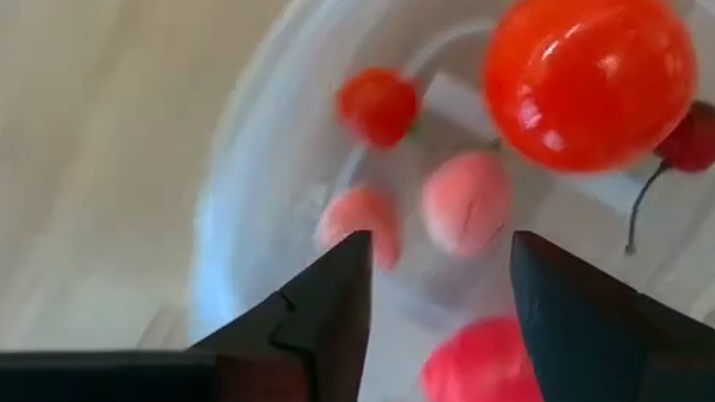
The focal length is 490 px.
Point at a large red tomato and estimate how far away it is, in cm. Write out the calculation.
Location: (591, 75)
Endpoints: (482, 73), (694, 73)
Apparent size = 694 − 482 = 212 px
True size ≈ 5.3 cm
Distance = focal length × true size / apparent size = 490 × 5.3 / 212 = 12.2 cm
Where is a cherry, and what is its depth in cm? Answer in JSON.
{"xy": [696, 136], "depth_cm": 14.3}
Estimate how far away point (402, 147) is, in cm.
16.7
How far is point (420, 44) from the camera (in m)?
0.163
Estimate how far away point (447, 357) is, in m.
0.166
